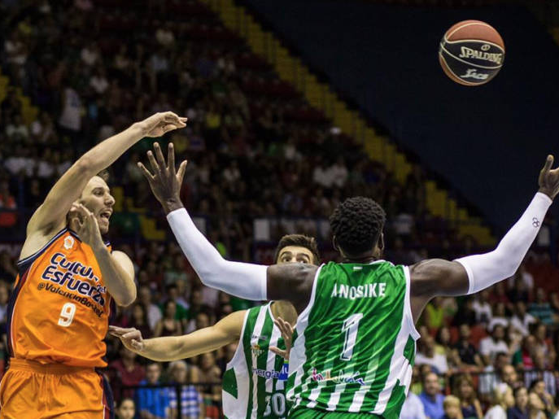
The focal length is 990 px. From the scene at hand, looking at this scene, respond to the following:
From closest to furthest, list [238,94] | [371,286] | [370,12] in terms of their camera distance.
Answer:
[371,286]
[238,94]
[370,12]

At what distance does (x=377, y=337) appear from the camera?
4.28 meters

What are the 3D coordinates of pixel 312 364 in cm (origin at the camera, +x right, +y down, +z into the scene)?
(14, 67, 430)

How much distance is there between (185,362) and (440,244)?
27.5ft

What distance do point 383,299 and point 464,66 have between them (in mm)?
4360

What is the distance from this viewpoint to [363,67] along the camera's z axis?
2470cm

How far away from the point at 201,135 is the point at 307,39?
6.84 meters

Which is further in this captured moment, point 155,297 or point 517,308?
point 517,308

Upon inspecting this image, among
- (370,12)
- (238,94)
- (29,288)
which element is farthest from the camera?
(370,12)

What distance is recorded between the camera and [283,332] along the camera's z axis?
193 inches

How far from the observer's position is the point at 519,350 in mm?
15441

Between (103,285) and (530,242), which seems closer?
(530,242)

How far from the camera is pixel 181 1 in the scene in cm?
2289

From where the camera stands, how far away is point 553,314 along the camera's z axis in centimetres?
1836

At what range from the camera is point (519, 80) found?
2471cm

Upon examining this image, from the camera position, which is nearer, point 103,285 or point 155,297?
point 103,285

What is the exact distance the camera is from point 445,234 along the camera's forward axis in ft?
67.3

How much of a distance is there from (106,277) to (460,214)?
18.3 meters

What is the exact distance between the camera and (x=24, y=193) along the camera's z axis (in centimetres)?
1523

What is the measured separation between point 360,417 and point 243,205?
45.0 ft

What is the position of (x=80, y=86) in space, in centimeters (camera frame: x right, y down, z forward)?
(-357, -221, 1793)

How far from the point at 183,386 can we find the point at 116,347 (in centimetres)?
160

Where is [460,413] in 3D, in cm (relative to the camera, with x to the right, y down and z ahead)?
(224, 253, 1227)
